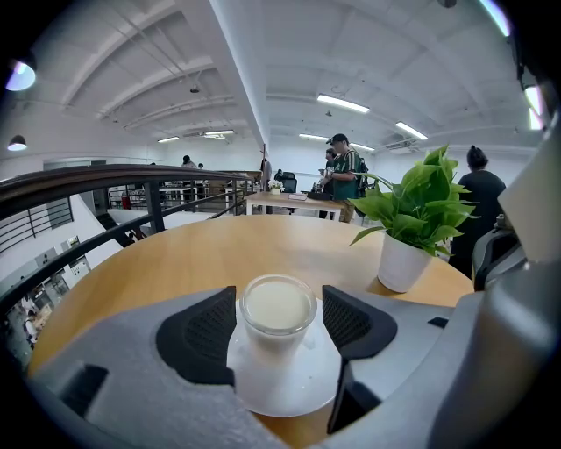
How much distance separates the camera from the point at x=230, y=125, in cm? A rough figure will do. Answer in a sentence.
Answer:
The distance from the camera to the point at x=230, y=125 is 466 cm.
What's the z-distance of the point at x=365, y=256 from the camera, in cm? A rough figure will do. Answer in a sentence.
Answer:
Measured from the camera, the point at x=365, y=256 is 31 cm away.
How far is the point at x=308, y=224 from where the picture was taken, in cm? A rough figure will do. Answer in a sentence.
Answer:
In camera coordinates, the point at x=308, y=224 has a depth of 59 cm.
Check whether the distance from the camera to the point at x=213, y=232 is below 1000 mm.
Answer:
Yes
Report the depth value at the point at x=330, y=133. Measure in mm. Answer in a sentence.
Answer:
The point at x=330, y=133 lies at roughly 4963 mm from the camera.
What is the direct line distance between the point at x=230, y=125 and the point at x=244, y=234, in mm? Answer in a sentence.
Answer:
Between the point at x=230, y=125 and the point at x=244, y=234, the distance is 6277 mm.
